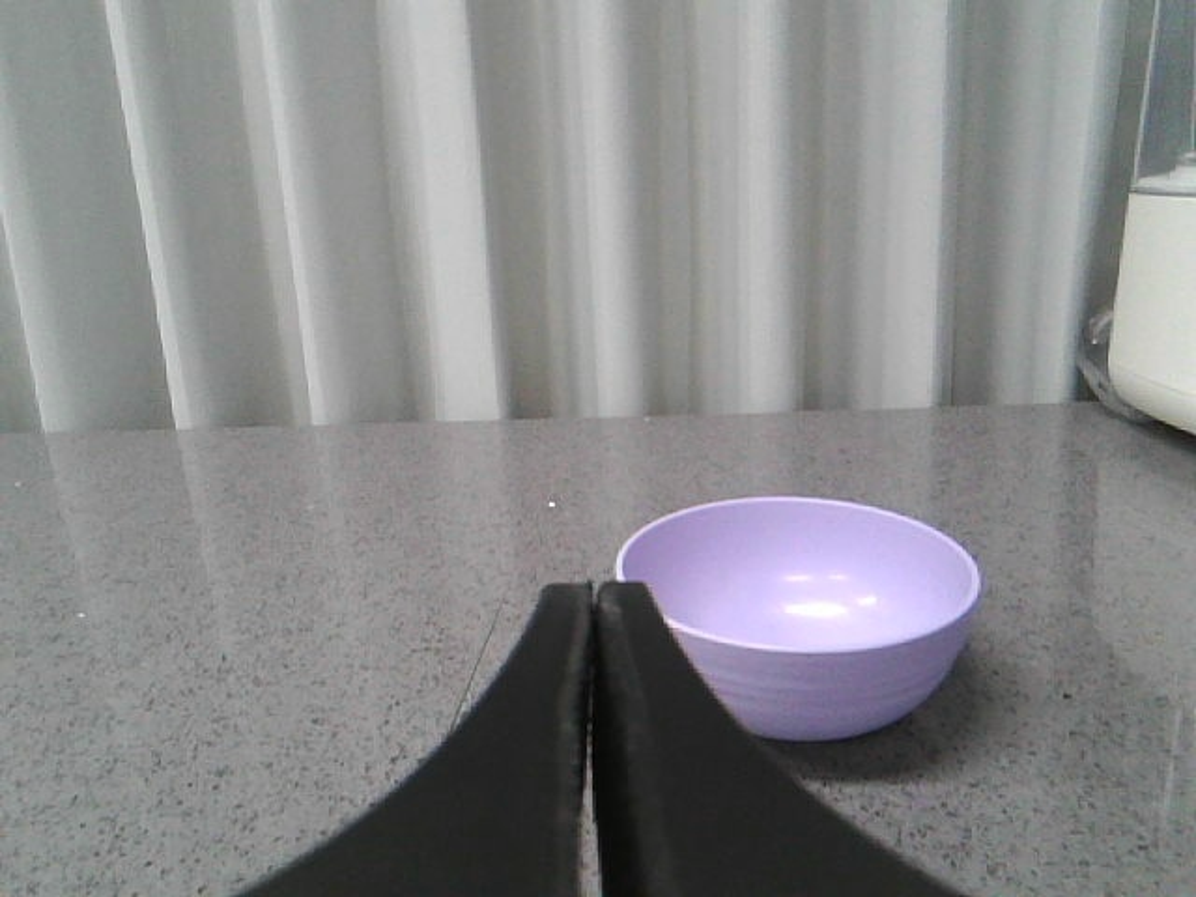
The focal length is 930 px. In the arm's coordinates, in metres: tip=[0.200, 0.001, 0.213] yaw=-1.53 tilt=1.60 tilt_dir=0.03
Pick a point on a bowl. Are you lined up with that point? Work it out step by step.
Bowl: pixel (800, 610)
Going straight down, the gripper lands: below the picture
Error right in the picture ~ 0.082 m
Error up in the picture ~ 0.240 m
Picture right, in the arm's axes = (cos(yaw), sin(yaw)) = (cos(-1.53), sin(-1.53)) = (0.041, -0.999)
Picture up, in the arm's axes = (-sin(yaw), cos(yaw)) = (0.999, 0.041)
Move = error right * picture right + error up * picture up = 0.082 * (0.041, -0.999) + 0.240 * (0.999, 0.041) = (0.243, -0.072) m
New position = tip + move = (0.200, 0.001) + (0.243, -0.072) = (0.443, -0.071) m
Length of the move = sqrt(0.243**2 + (-0.072)**2) = 0.253 m
Lined up (within 0.02 m)? 0.253 >= 0.02, so no
